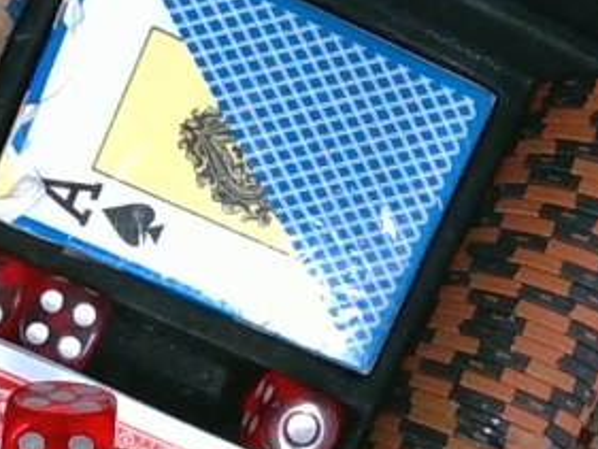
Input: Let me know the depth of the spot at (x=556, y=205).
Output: approximately 19.8 centimeters
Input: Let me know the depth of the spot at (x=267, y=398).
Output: approximately 20.3 centimeters
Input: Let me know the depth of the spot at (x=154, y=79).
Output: approximately 18.9 centimeters
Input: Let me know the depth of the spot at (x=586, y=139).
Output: approximately 19.9 centimeters
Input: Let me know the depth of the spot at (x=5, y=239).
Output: approximately 18.6 centimeters
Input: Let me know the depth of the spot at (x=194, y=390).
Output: approximately 20.1 centimeters
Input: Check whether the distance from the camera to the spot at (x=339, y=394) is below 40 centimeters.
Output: yep
